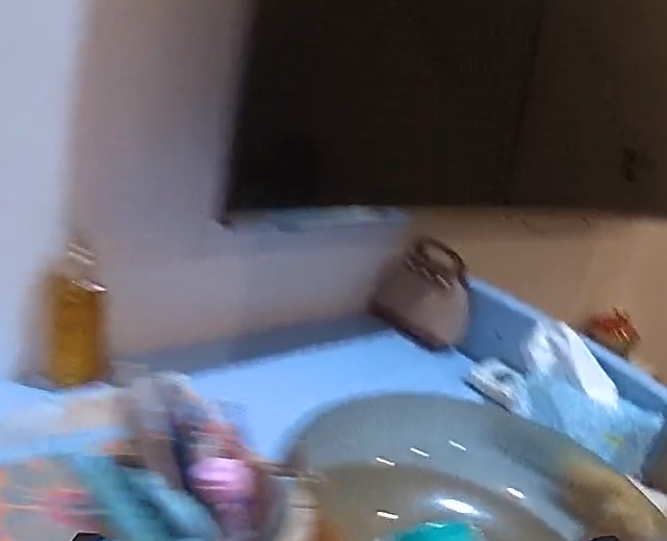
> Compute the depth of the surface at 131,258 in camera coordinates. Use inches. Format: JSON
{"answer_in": 21.2}
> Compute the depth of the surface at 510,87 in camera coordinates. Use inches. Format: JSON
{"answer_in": 24.1}
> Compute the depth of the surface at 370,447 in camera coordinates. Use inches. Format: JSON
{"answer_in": 17.5}
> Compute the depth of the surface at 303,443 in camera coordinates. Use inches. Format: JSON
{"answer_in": 14.9}
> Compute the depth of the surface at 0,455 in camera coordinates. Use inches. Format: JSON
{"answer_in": 15.6}
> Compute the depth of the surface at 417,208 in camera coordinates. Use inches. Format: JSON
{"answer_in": 23.3}
